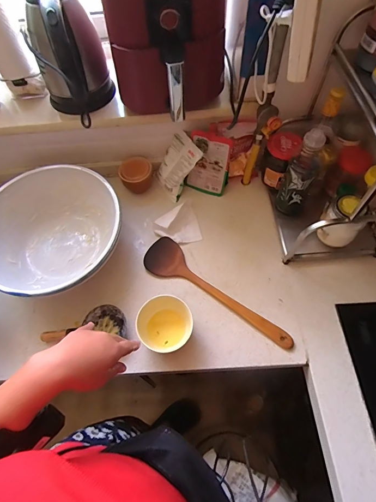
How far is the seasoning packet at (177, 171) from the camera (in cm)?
83.4
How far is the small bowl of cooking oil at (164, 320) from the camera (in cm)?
66.2
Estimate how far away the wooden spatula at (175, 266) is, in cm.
70.6
